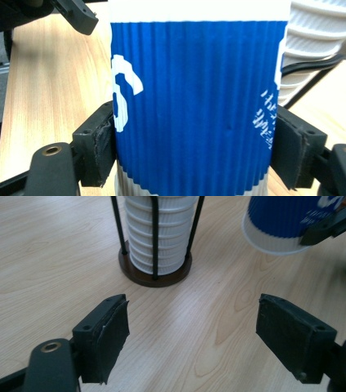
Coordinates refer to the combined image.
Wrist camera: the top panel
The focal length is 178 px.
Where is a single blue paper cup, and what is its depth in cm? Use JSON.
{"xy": [196, 98], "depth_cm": 5.0}
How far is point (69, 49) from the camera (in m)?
0.31
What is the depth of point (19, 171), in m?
0.17
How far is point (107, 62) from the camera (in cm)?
29.6
